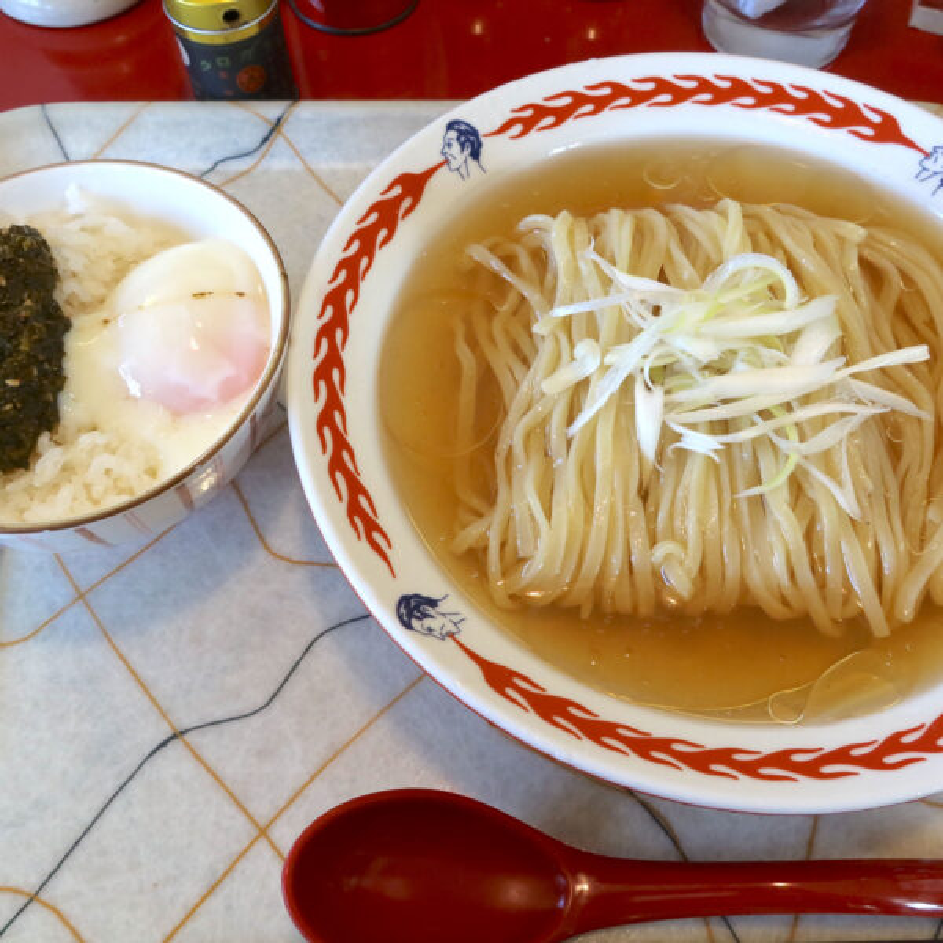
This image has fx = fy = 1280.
Length of the shredded white leek?
Answer: 120 millimeters.
